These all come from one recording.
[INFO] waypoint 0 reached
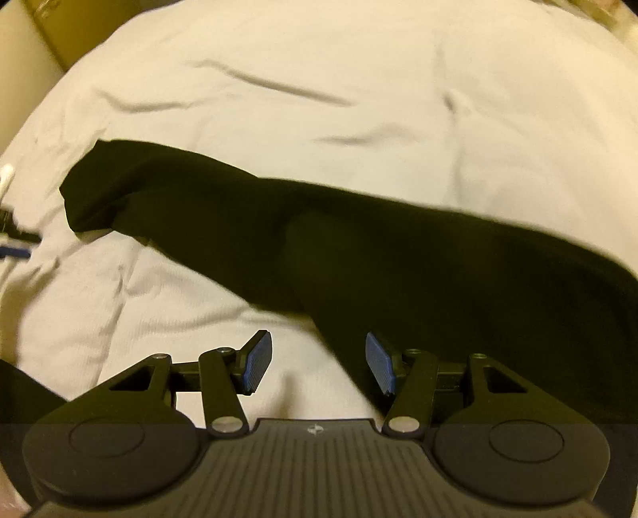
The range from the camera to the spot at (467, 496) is 0.04 m.
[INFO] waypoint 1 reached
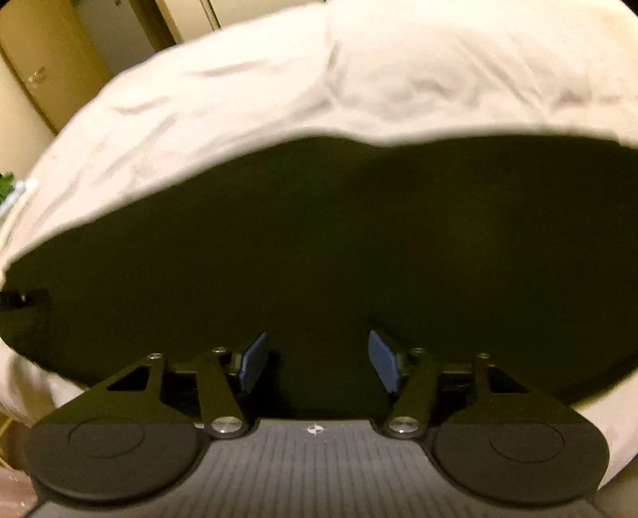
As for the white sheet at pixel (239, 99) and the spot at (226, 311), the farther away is the white sheet at pixel (239, 99).
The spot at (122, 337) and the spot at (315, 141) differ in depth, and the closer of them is the spot at (122, 337).
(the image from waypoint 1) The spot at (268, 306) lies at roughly 0.18 m from the camera.
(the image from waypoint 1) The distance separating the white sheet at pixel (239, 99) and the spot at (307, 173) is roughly 0.32 m.
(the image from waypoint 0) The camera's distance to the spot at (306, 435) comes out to 0.06 m.
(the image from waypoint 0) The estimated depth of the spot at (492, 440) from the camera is 0.05 m.
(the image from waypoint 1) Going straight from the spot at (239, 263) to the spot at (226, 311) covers 0.04 m.
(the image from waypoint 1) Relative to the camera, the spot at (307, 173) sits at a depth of 0.24 m.
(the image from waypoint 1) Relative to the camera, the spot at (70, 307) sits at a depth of 0.23 m.
